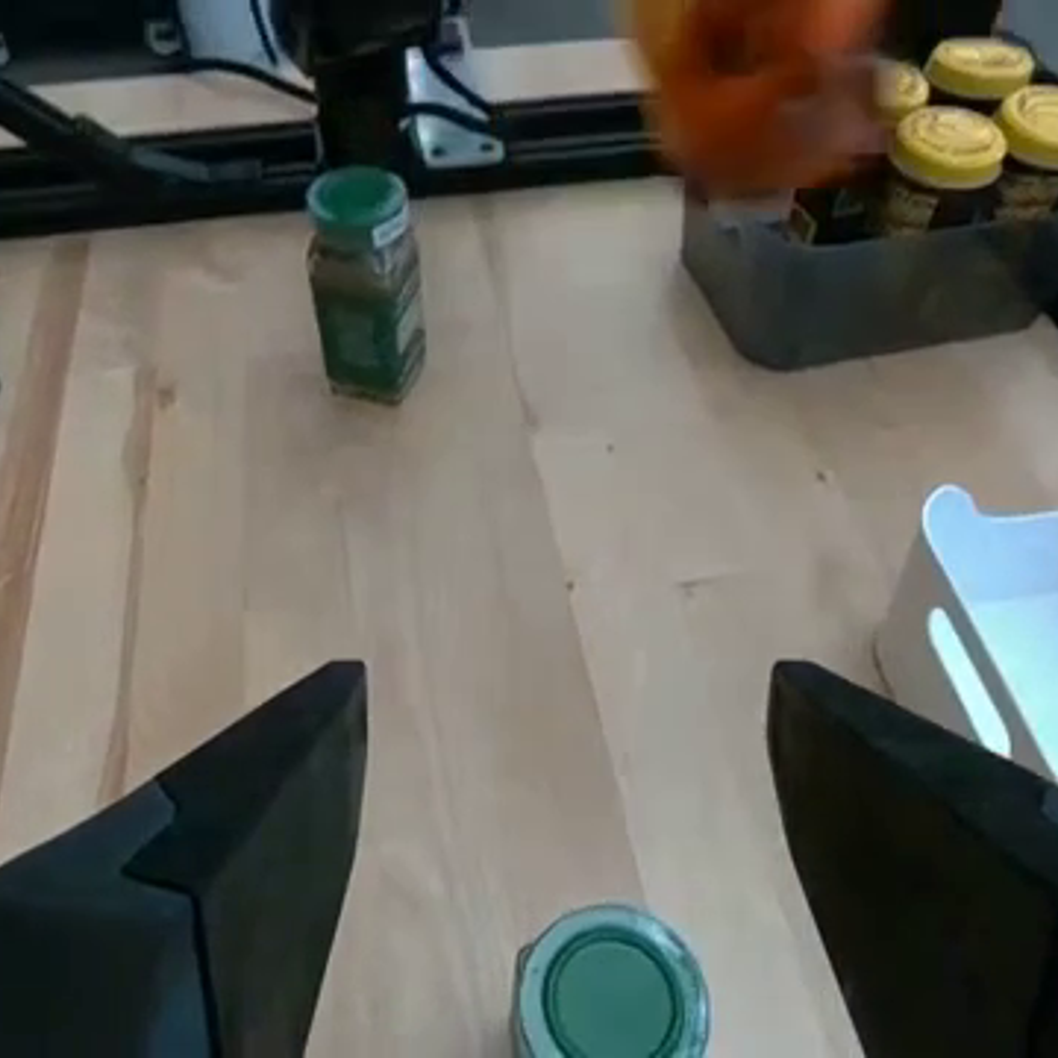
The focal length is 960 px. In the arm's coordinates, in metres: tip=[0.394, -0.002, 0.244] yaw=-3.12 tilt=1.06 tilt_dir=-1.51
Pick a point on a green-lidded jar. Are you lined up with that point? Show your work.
Green-lidded jar: pixel (612, 988)
Going straight down, the gripper lands at: (563, 1011)
Error right in the picture ≈ 0.012 m
Error up in the picture ≈ 0.005 m
Picture right, in the arm's axes = (cos(yaw), sin(yaw)) = (cos(-3.12), sin(-3.12)) = (-1.000, -0.022)
Picture up, in the arm's axes = (-sin(yaw), cos(yaw)) = (0.022, -1.000)
Move = error right · picture right + error up · picture up = 0.012 · (-1.000, -0.022) + 0.005 · (0.022, -1.000) = (-0.012, -0.005) m
New position = tip + move = (0.394, -0.002) + (-0.012, -0.005) = (0.382, -0.007) m
Distance to move = √((-0.012)² + (-0.005)²) = 0.013 m
Lined up (within 0.02 m)? 0.013 < 0.02, so yes
